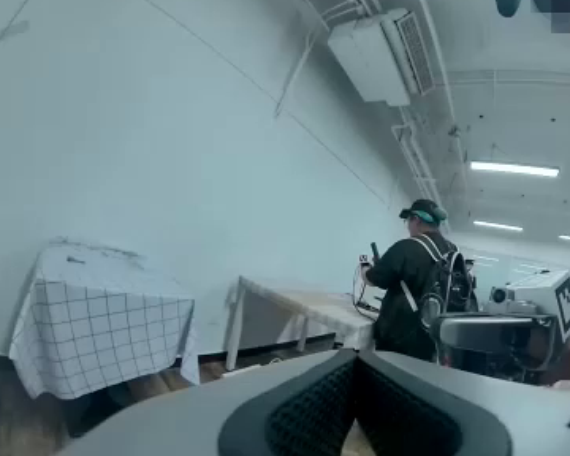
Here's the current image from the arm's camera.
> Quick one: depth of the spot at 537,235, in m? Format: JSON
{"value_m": 3.77}
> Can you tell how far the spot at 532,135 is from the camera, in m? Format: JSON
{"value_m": 2.15}
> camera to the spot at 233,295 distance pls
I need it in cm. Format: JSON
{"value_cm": 192}
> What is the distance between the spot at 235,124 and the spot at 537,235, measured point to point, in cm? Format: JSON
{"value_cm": 682}
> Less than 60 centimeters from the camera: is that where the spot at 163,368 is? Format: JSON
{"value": false}
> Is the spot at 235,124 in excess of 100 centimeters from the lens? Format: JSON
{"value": true}
